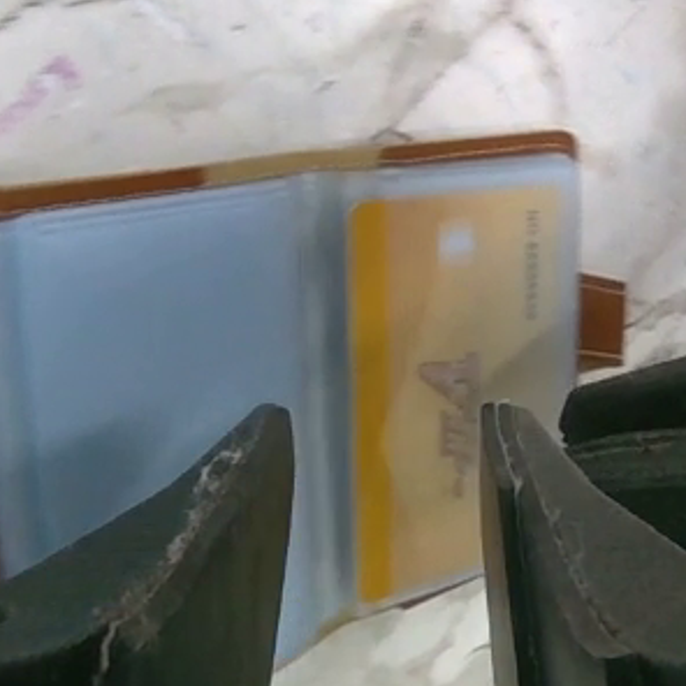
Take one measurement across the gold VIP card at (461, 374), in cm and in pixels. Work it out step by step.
Actual span ≈ 8.7 cm
Endpoints: (459, 194), (465, 577)
Span in the image = sqrt((465 - 459)^2 + (577 - 194)^2) = 383 px
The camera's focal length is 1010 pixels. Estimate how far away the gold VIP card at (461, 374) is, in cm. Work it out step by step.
Depth = focal length * actual span / span in the image = 1010 * 8.7 / 383 = 22.9 cm
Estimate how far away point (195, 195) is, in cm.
16.8
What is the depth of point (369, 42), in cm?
20.4
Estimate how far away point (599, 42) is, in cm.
24.7
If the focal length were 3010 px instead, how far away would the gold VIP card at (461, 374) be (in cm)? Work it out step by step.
Depth = focal length * actual span / span in the image = 3010 * 8.7 / 383 = 68.4 cm
